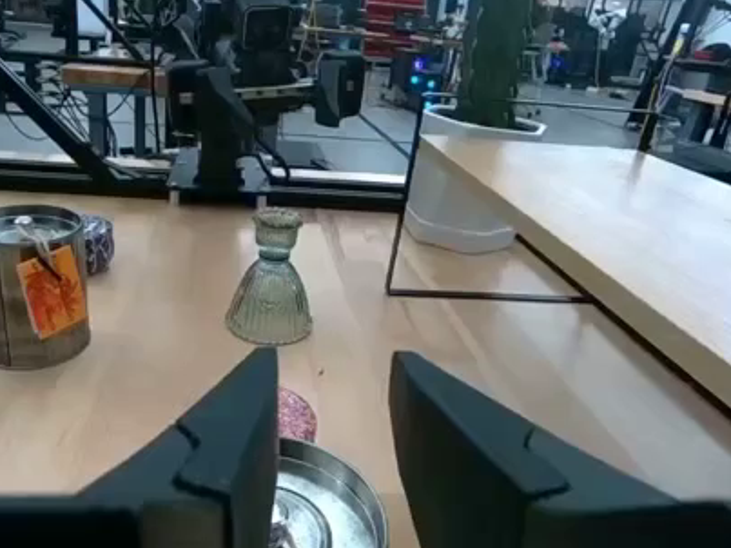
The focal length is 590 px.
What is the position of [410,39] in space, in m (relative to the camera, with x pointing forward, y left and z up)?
(4.714, -0.337, 1.849)

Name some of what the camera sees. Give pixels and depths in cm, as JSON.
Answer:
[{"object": "silvery cup", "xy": [316, 525], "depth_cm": 18.6}]

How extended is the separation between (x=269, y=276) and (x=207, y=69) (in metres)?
0.20

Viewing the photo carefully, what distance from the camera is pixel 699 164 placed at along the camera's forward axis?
11.837 ft

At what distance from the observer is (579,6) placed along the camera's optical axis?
480.0 cm

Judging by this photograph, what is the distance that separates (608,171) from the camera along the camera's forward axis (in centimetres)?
44.4

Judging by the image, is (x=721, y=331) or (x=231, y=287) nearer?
(x=721, y=331)

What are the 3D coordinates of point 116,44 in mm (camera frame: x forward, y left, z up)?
(2147, 955, 884)

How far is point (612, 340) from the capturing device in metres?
0.53

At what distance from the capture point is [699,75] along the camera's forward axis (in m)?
3.90

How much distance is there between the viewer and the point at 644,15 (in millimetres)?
4707

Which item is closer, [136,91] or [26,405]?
[26,405]

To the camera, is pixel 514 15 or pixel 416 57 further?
pixel 416 57

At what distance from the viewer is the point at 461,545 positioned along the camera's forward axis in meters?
0.08

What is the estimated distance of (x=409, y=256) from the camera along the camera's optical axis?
633mm

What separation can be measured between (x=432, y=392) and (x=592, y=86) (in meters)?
5.39

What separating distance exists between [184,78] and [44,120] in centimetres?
25.2

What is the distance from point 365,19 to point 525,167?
4679 mm
